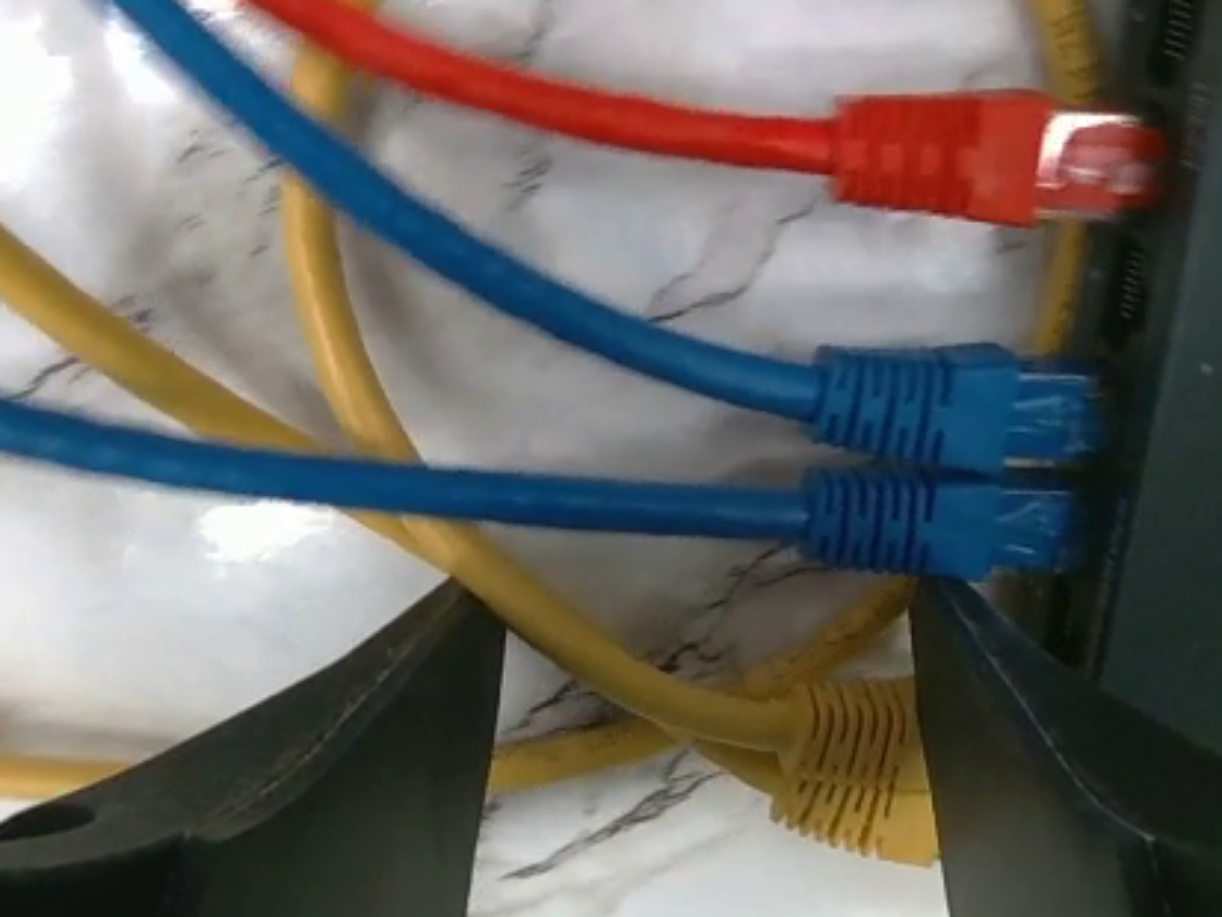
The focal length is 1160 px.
What's the actual width across the red plug in centimeters? Number only. 1.3
How long is the red plug, as best you can tell in centimeters? Number only. 3.4
From the camera, how far is the red plug in centimeters? Number only. 12.0
